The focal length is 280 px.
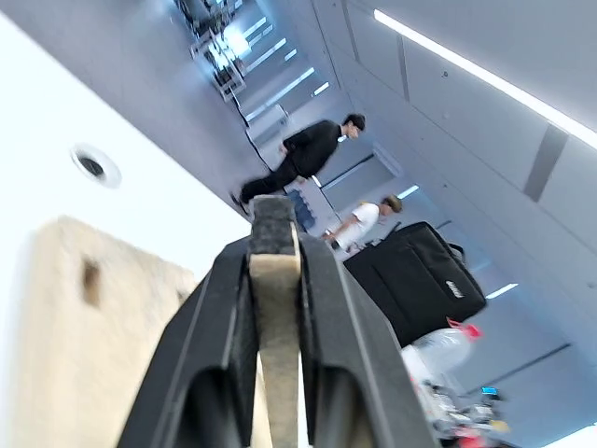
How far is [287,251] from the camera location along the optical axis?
2.73 inches

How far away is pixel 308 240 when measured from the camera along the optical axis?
8.2 cm

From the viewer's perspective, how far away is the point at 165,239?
310 mm

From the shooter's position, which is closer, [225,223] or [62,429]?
[62,429]

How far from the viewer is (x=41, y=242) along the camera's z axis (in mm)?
185

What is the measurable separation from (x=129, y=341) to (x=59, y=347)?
35 mm

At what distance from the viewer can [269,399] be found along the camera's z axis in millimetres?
97

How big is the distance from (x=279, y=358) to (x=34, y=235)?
19.8 cm

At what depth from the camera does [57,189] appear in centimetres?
22.1

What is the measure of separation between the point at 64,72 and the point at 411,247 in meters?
0.934

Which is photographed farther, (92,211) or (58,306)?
(92,211)

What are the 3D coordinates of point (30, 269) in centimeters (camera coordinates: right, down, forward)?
(-16.2, 2.0, 16.9)

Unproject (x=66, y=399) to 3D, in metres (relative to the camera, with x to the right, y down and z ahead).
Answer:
(-0.117, 0.082, 0.141)

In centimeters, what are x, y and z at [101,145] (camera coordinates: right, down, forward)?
(-21.0, -9.7, 30.0)

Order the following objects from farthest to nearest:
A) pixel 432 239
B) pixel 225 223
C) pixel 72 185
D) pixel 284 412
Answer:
1. pixel 432 239
2. pixel 225 223
3. pixel 72 185
4. pixel 284 412

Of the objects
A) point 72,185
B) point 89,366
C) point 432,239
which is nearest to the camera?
point 89,366

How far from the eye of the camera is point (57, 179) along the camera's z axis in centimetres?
22.7

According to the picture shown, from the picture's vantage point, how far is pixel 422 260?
925mm

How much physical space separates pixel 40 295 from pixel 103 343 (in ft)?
0.153

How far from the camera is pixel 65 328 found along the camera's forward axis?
156 millimetres

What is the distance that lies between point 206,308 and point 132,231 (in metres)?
0.255

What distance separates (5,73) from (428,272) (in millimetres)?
980

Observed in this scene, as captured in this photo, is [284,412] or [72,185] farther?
[72,185]
